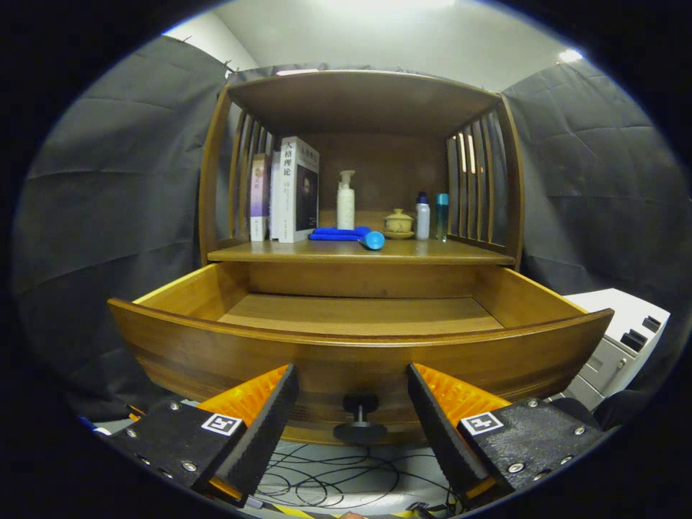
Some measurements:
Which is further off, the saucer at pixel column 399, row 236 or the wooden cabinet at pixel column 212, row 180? the saucer
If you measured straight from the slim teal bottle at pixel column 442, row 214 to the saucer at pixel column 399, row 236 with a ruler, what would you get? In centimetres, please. roughly 14.5 cm
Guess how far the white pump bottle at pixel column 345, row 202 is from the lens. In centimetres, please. roughly 57.4 cm
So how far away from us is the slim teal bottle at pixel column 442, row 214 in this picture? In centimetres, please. roughly 58.5 cm
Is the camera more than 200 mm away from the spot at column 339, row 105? yes
